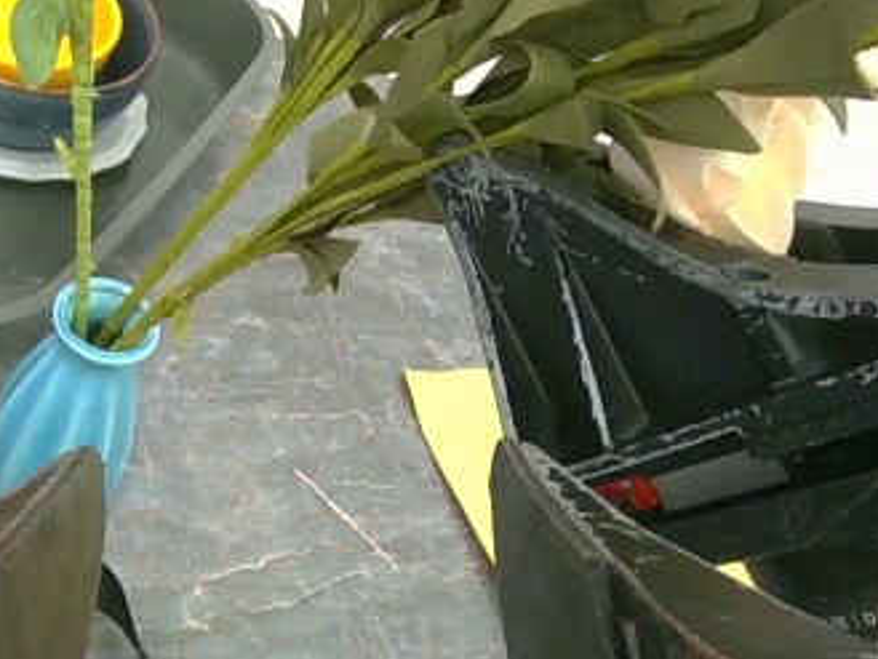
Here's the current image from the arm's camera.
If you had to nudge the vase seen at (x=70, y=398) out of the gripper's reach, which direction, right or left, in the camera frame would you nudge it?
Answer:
left
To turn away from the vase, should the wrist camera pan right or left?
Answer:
right
